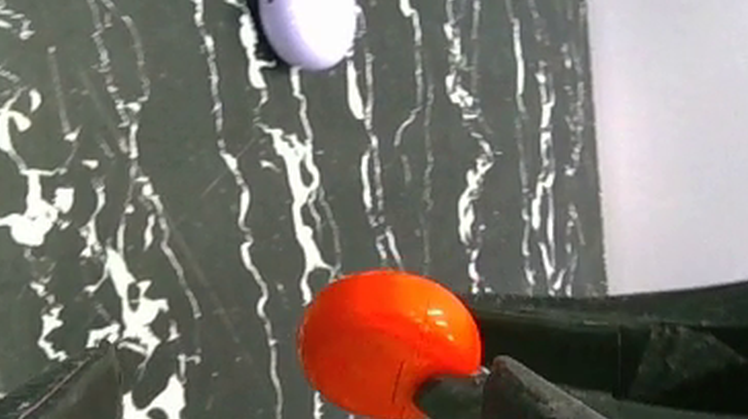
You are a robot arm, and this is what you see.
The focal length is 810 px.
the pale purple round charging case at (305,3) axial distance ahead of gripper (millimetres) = 199
